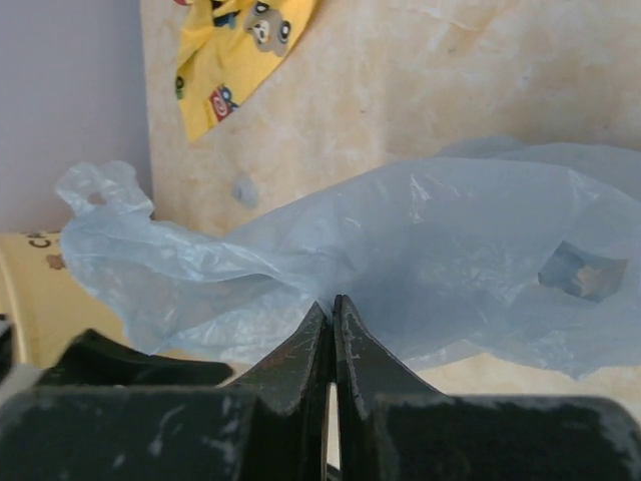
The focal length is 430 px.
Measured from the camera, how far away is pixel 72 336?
0.52m

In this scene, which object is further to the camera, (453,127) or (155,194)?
(155,194)

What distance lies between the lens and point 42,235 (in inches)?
22.19

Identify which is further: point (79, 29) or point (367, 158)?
point (79, 29)

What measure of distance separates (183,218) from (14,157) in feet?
0.84

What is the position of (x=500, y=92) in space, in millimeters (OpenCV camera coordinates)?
(135, -111, 317)

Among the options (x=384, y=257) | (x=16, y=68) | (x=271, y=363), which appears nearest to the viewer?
(x=271, y=363)

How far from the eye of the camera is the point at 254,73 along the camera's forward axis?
1.686ft

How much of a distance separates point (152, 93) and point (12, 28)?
19.5 centimetres

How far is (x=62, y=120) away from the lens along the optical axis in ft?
2.28

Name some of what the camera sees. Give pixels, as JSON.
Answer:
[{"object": "film", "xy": [482, 252]}]

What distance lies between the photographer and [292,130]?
1.586ft

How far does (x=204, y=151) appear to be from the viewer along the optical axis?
0.62 m

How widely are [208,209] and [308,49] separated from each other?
0.28 meters

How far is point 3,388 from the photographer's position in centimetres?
29.7

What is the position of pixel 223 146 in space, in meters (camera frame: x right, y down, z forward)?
(-0.127, -0.124, 0.581)

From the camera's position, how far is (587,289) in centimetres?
21.6

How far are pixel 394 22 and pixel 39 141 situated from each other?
1.893 feet
